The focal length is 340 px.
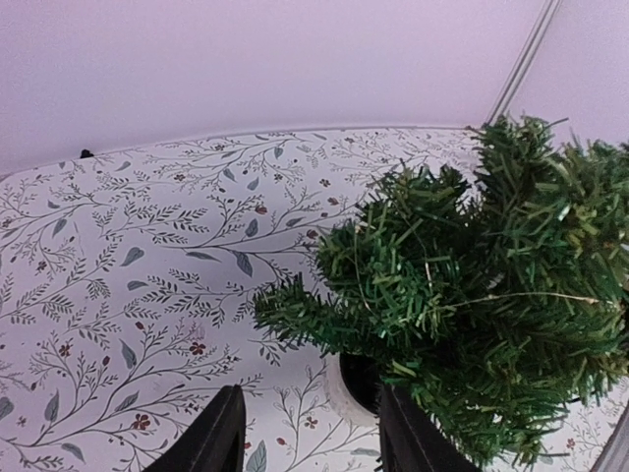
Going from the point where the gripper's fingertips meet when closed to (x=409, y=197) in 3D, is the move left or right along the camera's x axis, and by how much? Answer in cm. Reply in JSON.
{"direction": "right", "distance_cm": 4.5}

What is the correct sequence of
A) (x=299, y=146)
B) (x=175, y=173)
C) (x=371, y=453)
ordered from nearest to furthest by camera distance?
(x=371, y=453) < (x=175, y=173) < (x=299, y=146)

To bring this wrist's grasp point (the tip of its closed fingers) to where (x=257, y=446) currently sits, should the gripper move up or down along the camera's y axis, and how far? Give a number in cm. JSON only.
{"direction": "down", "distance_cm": 13.6}

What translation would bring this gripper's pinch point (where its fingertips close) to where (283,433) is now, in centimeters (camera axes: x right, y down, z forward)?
(-2.5, 12.8, 16.9)

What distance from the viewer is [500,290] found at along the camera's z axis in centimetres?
14.5

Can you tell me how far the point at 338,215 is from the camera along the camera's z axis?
1.511ft

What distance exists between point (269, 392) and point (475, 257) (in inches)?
8.84

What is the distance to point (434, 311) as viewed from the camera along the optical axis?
5.87 inches

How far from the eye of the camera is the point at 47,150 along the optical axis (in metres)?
0.404

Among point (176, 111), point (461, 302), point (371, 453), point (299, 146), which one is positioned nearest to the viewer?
point (461, 302)

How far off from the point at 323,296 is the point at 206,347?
140 millimetres

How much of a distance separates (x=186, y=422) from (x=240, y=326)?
111mm

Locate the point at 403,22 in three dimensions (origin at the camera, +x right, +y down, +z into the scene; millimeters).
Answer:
(167, -380, 512)

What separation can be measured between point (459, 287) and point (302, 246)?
10.64 inches

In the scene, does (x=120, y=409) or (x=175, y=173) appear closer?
(x=120, y=409)

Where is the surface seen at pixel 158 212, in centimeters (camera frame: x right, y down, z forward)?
(-19.2, -2.4, 39.3)

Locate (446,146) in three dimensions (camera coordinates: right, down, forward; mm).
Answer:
(300, -190, 688)

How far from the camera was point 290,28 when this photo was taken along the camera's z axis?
450mm

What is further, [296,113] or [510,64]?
[510,64]

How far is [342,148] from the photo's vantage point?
576mm

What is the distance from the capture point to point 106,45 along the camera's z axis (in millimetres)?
346

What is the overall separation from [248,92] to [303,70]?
0.329 feet

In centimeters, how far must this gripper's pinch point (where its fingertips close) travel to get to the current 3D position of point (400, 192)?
9.8

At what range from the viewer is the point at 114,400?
24.1cm

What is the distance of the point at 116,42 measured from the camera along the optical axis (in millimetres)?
350

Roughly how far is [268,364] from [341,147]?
0.396 metres
